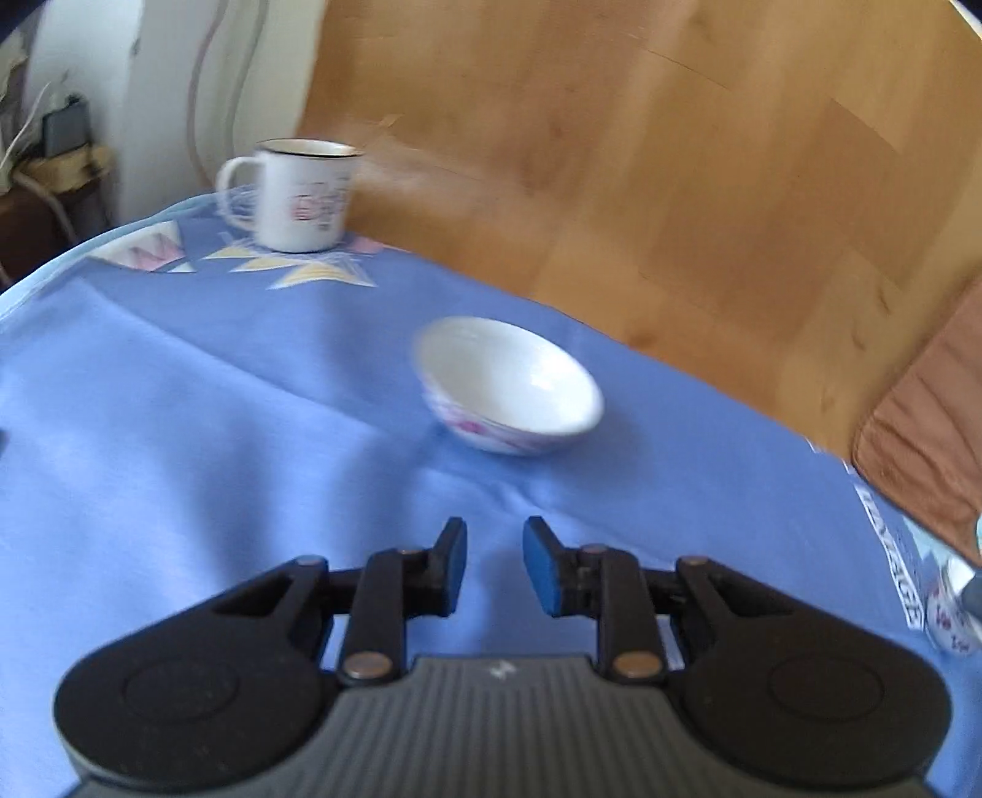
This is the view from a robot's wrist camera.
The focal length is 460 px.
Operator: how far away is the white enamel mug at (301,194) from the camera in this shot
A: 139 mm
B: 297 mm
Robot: B
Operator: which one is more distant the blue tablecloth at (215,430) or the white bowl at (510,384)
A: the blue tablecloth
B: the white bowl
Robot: B
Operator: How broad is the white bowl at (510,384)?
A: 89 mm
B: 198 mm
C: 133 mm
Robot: A
